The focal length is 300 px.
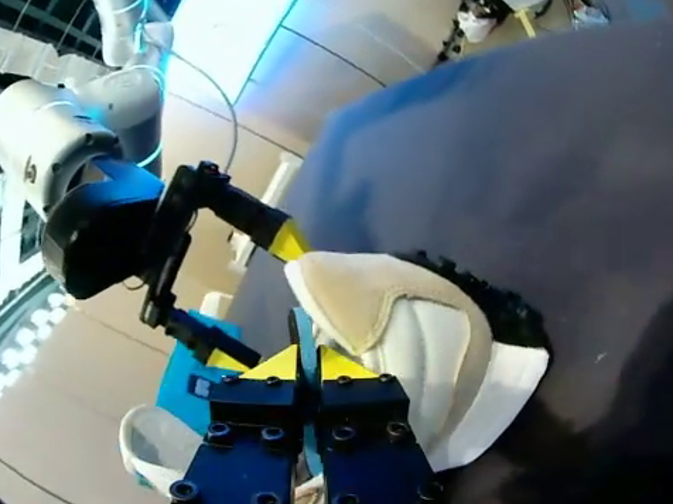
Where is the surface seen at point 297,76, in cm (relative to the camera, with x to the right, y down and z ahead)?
(-25.2, -122.1, 181.9)

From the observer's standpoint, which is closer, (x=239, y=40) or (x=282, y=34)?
(x=239, y=40)

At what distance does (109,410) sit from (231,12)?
2647 mm

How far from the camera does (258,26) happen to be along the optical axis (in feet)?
4.37

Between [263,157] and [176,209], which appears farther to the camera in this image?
[263,157]

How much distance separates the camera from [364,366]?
91mm

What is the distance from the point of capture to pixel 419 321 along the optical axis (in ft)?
0.31

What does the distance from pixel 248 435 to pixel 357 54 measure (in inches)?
90.17

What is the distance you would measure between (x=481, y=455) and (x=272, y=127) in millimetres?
2201

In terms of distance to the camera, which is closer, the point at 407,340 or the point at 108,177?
the point at 407,340

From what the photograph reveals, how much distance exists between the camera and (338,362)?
0.10 meters

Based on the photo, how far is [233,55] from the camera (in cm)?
142.9

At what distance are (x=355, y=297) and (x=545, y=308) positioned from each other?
0.11m

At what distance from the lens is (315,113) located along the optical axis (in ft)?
6.54

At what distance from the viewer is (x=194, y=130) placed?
6.308ft

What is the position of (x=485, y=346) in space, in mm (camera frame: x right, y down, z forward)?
(59, 38, 104)

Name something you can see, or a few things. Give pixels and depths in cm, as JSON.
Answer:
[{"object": "white shoe", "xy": [426, 339], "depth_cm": 9.4}]

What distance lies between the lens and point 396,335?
9.1cm
